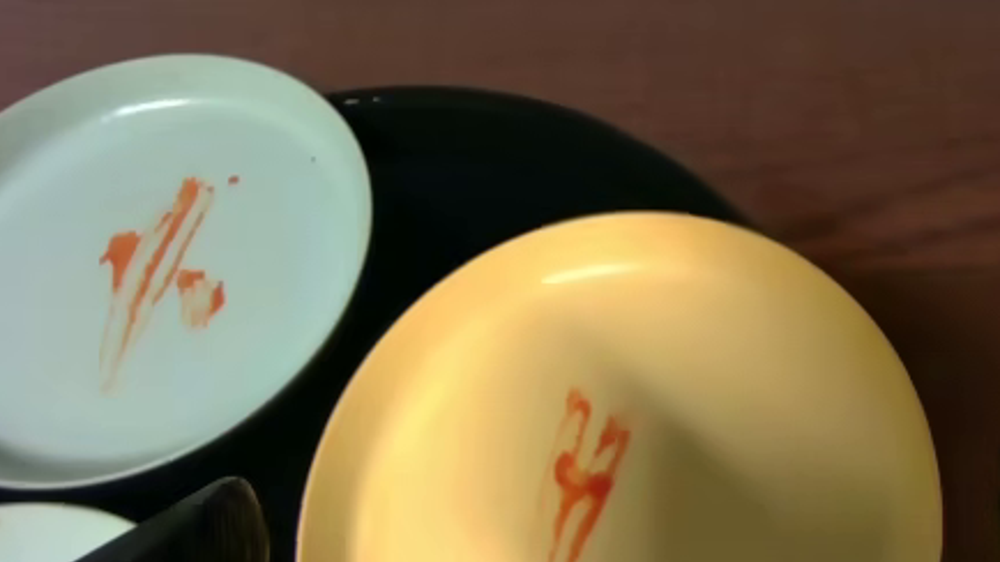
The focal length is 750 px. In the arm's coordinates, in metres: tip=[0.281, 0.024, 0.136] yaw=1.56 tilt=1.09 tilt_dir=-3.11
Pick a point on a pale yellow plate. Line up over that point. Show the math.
Pale yellow plate: pixel (639, 385)
Going straight down, the gripper lands: below the image
Gap right in the image ≈ -0.002 m
Gap up in the image ≈ 0.086 m
Image right, in the arm's axes = (cos(yaw), sin(yaw)) = (cos(1.56), sin(1.56)) = (0.011, 1.000)
Image up, in the arm's axes = (-sin(yaw), cos(yaw)) = (-1.000, 0.011)
Move = gap right × image right + gap up × image up = -0.002 × (0.011, 1.000) + 0.086 × (-1.000, 0.011) = (-0.086, -0.001) m
Goal = tip + move = (0.281, 0.024) + (-0.086, -0.001) = (0.195, 0.023) m
Length of the move = √((-0.086)² + (-0.001)²) = 0.086 m
Lined up before moving (within 0.02 m)? 0.086 ≥ 0.02, so no
